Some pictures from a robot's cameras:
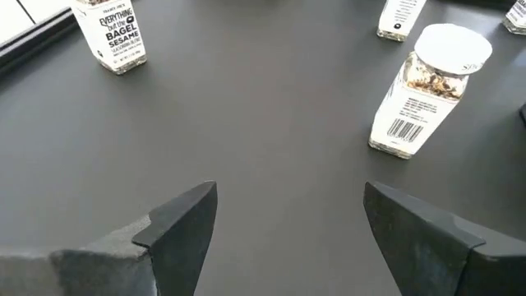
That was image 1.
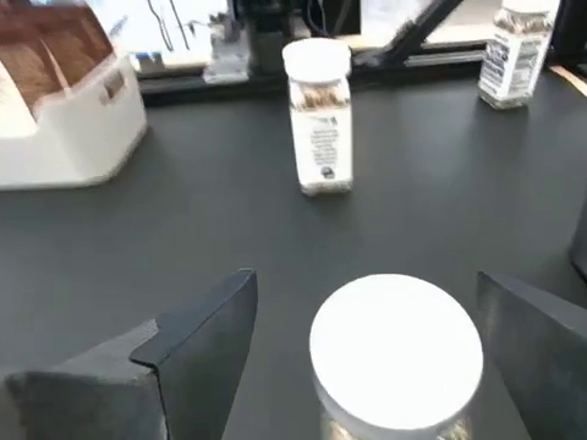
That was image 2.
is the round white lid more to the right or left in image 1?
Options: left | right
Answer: right
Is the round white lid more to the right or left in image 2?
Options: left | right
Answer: right
